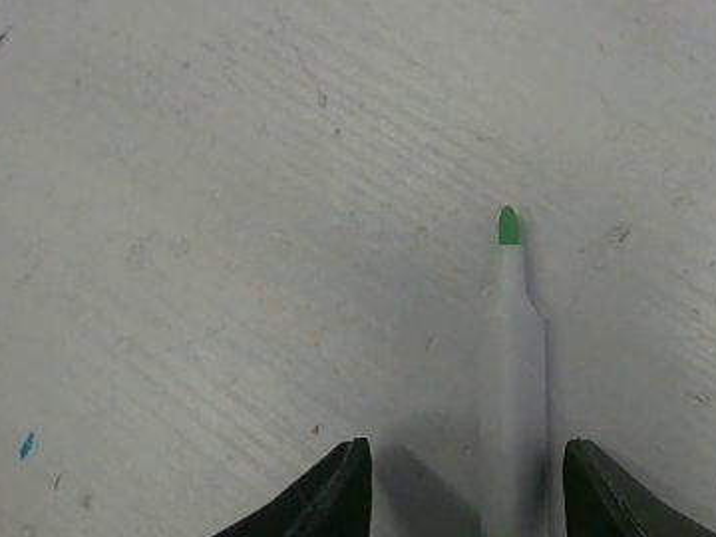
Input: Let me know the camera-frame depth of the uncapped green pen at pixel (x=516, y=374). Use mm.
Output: 144 mm.
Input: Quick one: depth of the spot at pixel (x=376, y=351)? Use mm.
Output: 158 mm.
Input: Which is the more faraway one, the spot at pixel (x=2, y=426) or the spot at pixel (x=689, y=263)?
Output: The spot at pixel (x=2, y=426).
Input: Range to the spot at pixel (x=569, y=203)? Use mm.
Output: 148 mm.
